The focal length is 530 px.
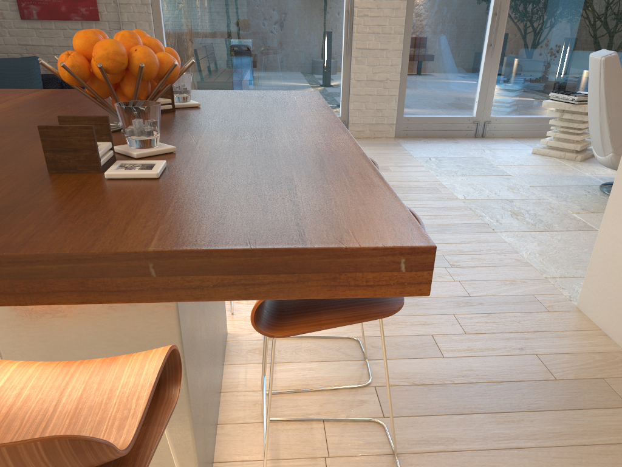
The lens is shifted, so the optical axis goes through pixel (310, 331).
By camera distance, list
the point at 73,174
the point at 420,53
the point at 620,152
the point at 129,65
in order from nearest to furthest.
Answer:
the point at 73,174, the point at 129,65, the point at 620,152, the point at 420,53

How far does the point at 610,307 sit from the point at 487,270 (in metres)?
0.72

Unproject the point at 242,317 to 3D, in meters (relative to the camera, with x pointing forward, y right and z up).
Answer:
(2.40, -0.31, 0.07)

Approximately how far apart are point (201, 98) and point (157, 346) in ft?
3.74

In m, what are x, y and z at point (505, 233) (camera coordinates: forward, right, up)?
(3.38, 1.24, 0.63)

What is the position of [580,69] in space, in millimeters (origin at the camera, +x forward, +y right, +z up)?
(5915, 3016, 2931)

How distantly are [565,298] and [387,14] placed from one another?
419cm

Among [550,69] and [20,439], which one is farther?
[550,69]

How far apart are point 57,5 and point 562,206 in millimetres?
5001

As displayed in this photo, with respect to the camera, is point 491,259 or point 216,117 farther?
point 491,259

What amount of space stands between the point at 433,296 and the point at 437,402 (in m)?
0.85

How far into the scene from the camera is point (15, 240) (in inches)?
26.7

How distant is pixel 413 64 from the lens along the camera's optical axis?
18.9 ft

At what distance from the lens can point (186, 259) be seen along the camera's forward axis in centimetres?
66

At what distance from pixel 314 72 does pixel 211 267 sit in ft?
18.8

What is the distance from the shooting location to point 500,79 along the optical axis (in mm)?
5901

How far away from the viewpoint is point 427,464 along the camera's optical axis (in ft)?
5.31

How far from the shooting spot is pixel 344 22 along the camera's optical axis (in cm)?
545

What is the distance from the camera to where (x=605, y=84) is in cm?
372

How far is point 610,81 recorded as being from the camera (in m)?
3.69

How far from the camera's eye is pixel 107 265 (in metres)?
0.66

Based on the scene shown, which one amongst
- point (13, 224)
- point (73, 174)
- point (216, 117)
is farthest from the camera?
point (216, 117)
